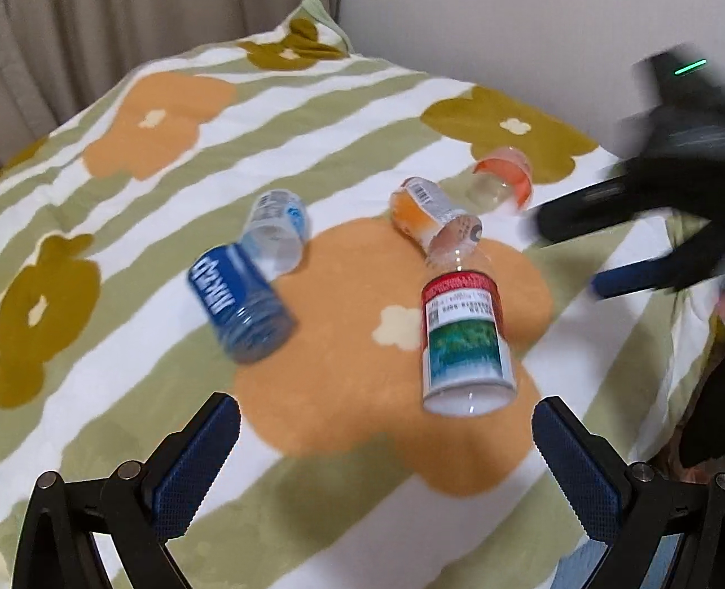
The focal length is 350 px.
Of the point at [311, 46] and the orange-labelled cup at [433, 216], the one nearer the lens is the orange-labelled cup at [433, 216].
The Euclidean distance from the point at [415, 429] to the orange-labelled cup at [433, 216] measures 19 centimeters.
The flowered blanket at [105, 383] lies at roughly 28 centimeters from the camera.
